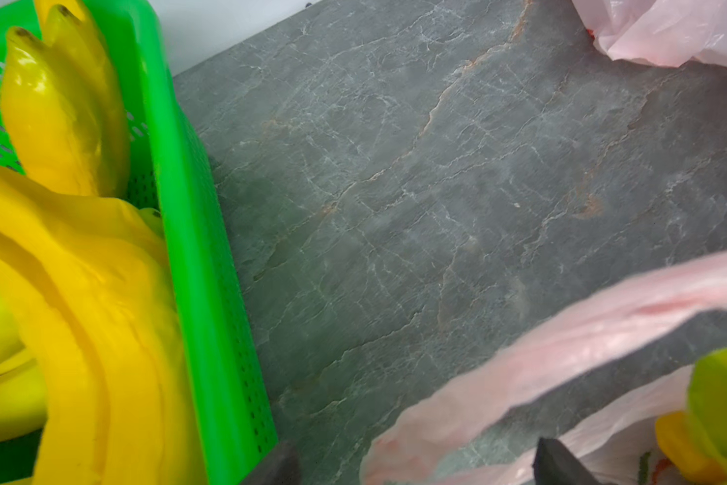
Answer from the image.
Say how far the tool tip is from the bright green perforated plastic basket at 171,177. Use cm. Roughly 14.1cm.
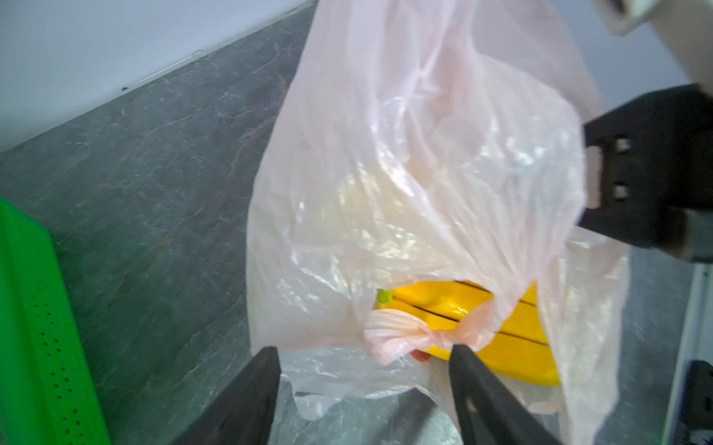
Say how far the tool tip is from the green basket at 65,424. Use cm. Roughly 26.1cm.
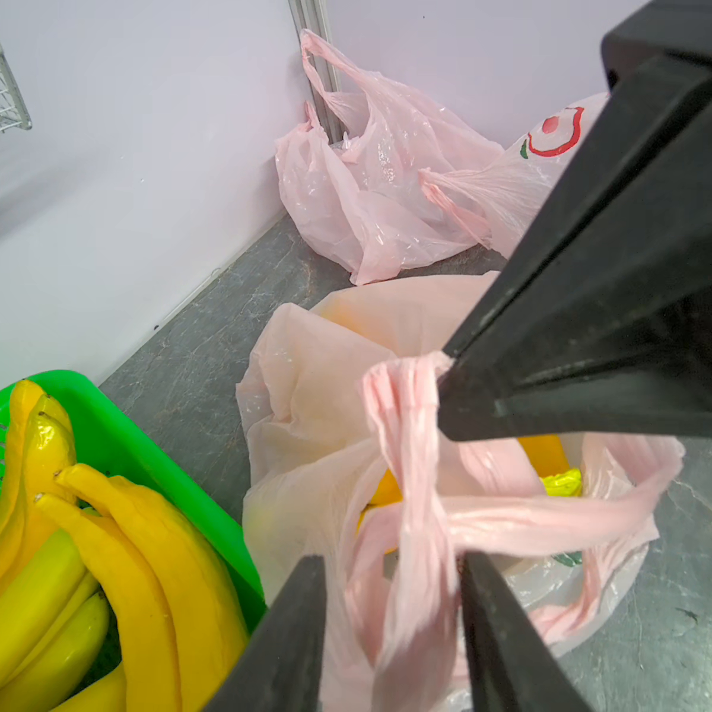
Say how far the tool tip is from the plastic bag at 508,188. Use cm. Roughly 40.6cm.
